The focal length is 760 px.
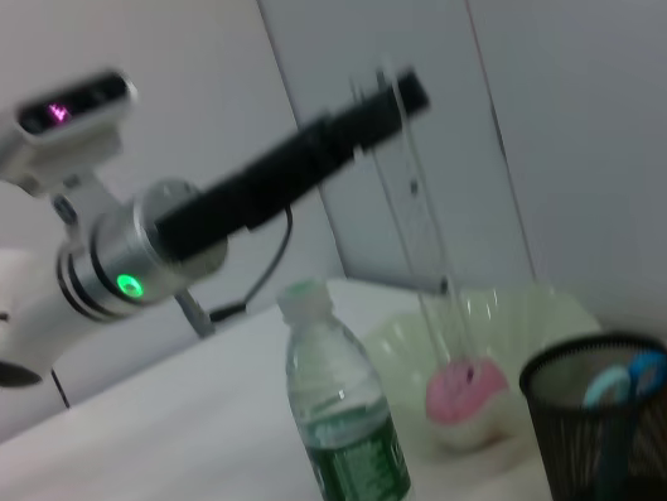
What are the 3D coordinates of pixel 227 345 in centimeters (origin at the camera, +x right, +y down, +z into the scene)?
(-13.1, 11.7, 94.8)

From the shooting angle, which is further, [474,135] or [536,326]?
[474,135]

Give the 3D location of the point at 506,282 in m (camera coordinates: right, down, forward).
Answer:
(0.180, 0.033, 0.792)

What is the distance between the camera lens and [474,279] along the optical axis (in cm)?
84.0

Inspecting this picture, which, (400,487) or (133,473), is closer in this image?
(400,487)

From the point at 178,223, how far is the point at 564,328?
1.107 feet

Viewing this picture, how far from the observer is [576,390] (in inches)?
17.96

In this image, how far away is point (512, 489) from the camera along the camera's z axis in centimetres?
51.2

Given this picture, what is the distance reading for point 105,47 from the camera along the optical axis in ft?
2.94

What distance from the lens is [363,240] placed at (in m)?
1.01

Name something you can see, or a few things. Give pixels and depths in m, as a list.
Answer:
- bottle (349, 444): 0.466 m
- pen holder (617, 468): 0.395 m
- pink peach (469, 394): 0.550 m
- plate (549, 309): 0.642 m

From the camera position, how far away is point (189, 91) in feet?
3.13

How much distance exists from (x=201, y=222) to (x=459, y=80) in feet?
1.24

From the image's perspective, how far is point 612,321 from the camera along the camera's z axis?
0.69 metres

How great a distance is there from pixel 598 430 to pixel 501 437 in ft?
0.62

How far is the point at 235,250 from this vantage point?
101.1cm

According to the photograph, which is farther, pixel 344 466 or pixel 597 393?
pixel 344 466

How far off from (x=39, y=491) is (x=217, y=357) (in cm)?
25.7
